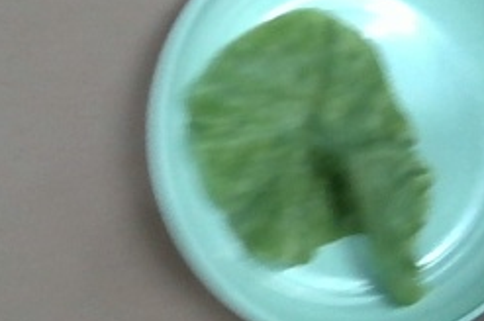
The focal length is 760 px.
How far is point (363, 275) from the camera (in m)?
0.35
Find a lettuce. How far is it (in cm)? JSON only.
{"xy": [310, 139], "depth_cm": 34.1}
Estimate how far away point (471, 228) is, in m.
0.36
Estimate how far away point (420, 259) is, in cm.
35.2
